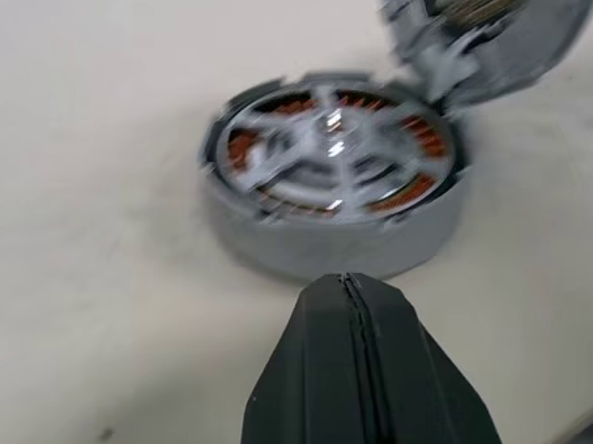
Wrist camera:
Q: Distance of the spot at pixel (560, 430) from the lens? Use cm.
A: 12.4
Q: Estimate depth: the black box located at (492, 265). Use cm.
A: not in this picture
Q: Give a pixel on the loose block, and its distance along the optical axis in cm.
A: not found
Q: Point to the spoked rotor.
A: (329, 161)
